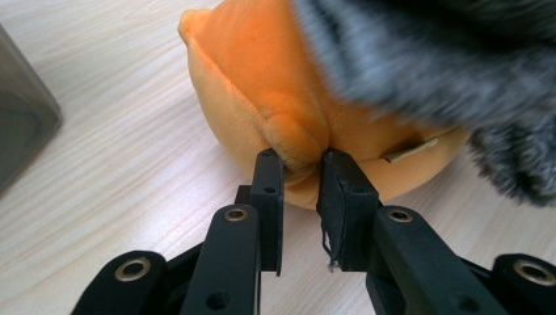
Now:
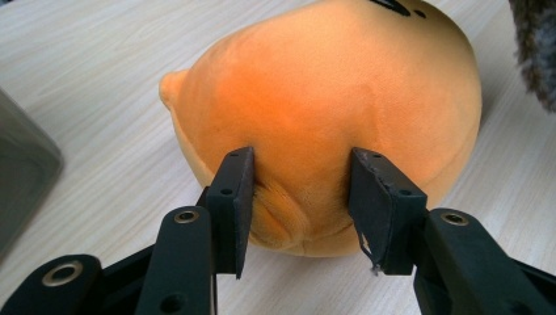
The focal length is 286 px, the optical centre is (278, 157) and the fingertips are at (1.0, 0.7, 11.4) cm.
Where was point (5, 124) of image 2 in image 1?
[15, 76]
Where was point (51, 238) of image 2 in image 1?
[42, 190]
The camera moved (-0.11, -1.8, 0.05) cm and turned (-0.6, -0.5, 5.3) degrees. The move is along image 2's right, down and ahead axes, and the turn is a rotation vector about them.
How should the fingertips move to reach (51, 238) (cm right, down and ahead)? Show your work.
In image 1: (42, 190)
Lens distortion: small
With the camera's turn undone = (42, 190) rotated by (0.6, 0.5, -5.3) degrees = (50, 208)
Shift in y = 208 - 238 = -30 px
Pixels from centre = 208 - 157 = 51 px
Depth = (focal length × move down - pixels from centre × move ahead) / shift = (286 × (-1.8) - 51 × 0.05) / (-30) = (-514.8 - 2.55) / (-30) = -517.35 / (-30) = 17.2 cm
Right of the camera ≈ -13.8 cm
Down from the camera ≈ 4.9 cm
From the fingertips = (right, down, depth) - fingertips = (-13.8, 4.9, 17.2) - (1.0, 0.7, 11.4) = (-14.8, 4.2, 5.8) cm
Is that point where the fingertips would close? no
